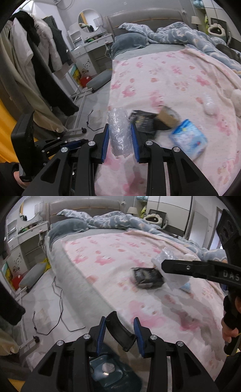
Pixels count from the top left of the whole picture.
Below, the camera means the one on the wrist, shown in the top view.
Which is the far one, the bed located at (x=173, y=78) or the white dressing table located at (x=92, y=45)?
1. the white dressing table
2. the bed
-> 1. the white dressing table
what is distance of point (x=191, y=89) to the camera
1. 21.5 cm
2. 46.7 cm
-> 1. 21.5 cm
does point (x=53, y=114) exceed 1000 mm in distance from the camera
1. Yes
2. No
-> 2. No
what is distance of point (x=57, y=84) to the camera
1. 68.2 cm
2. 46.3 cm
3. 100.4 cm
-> 2. 46.3 cm
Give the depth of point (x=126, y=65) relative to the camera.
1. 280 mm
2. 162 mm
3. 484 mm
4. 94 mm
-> 3. 484 mm
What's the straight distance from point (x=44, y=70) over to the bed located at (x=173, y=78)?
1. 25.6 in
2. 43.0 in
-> 1. 25.6 in
